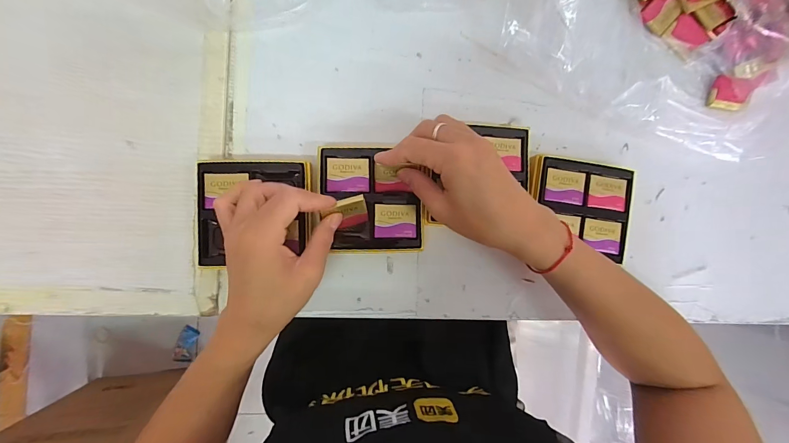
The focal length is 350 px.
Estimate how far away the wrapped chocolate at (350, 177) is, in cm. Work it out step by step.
Endpoints: (326, 175), (369, 175)
True size ≈ 3.9 cm
Size in the image = 369 - 326 = 43 px
Distance from the camera = focal length · true size / size in the image = 350 · 3.9 / 43 = 31.7 cm
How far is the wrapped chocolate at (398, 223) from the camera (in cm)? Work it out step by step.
Endpoints: (374, 221), (416, 221)
True size ≈ 3.8 cm
Size in the image = 416 - 374 = 42 px
Distance from the camera = focal length · true size / size in the image = 350 · 3.8 / 42 = 31.7 cm
